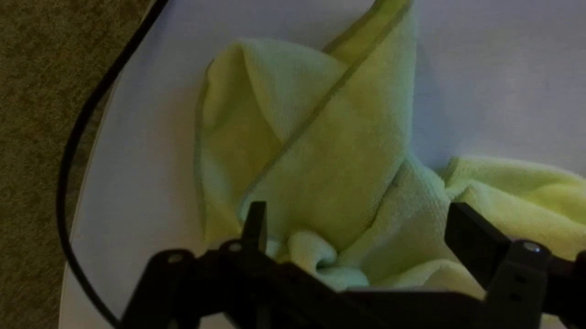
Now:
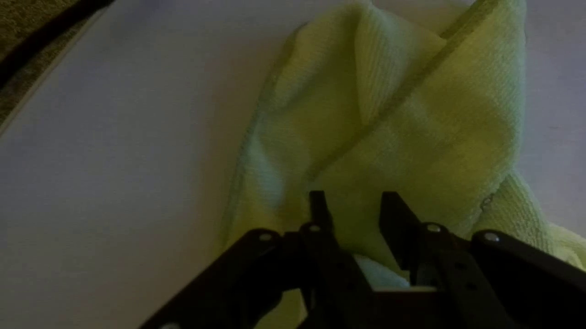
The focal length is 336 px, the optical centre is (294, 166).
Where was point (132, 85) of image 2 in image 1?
[146, 120]
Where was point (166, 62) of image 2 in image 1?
[162, 98]
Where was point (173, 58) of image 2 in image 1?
[165, 95]
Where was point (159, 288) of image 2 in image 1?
[201, 248]
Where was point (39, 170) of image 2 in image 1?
[111, 187]
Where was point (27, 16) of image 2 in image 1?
[106, 65]
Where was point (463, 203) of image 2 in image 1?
[384, 147]
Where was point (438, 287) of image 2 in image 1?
on the gripper
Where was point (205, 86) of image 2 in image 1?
[191, 107]
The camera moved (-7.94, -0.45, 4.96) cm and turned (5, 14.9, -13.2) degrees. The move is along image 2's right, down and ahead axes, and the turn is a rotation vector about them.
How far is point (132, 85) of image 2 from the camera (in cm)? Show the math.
Same point in image 1: (146, 120)
Lens distortion: small
Corrected for the turn = (146, 120) rotated by (-5, -14.9, 13.2) degrees = (43, 96)
Shift in x = 43 − 132 = -89 px
Pixels from centre = 43 − 294 = -251 px
Depth = (focal length × move right − pixels from centre × move ahead) / shift = (336 × (-7.94) − (-251) × 4.96) / (-89) = (-2667.84 − (-1244.96)) / (-89) = -1422.88 / (-89) = 16.0 cm
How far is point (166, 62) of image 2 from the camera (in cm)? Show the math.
Same point in image 1: (162, 98)
Lens distortion: small
Corrected for the turn = (162, 98) rotated by (-5, -14.9, 13.2) degrees = (71, 78)
Shift in x = 71 − 166 = -95 px
Pixels from centre = 71 − 294 = -223 px
Depth = (focal length × move right − pixels from centre × move ahead) / shift = (336 × (-7.94) − (-223) × 4.96) / (-95) = (-2667.84 − (-1106.08)) / (-95) = -1561.76 / (-95) = 16.4 cm
